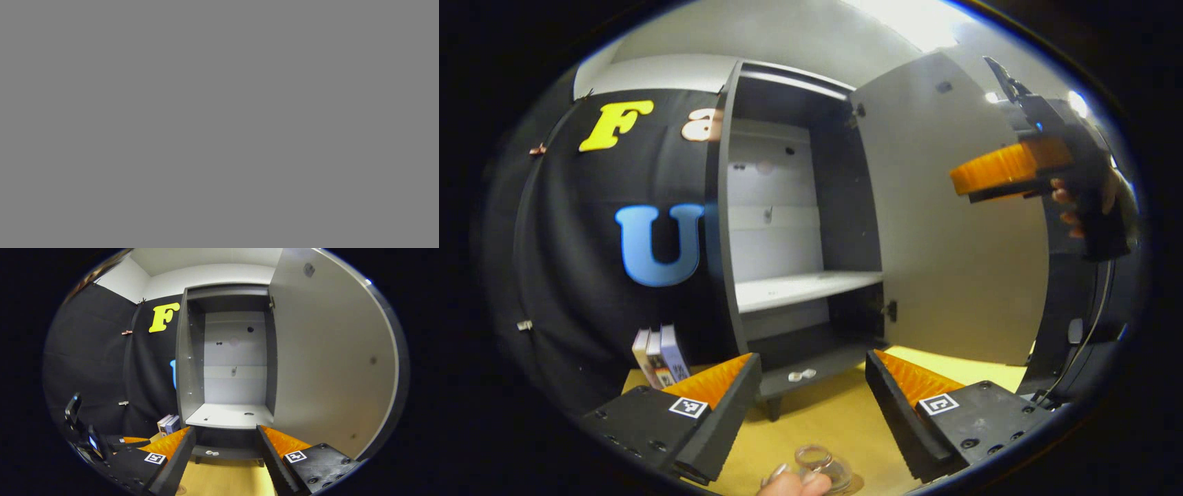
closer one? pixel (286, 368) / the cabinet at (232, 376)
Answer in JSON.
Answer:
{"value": "pixel (286, 368)"}
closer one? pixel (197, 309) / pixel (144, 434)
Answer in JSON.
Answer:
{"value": "pixel (197, 309)"}
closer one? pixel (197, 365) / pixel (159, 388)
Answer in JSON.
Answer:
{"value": "pixel (197, 365)"}
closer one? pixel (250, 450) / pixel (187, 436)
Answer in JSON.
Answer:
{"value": "pixel (187, 436)"}
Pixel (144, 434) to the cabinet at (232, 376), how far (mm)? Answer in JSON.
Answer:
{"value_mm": 1002}
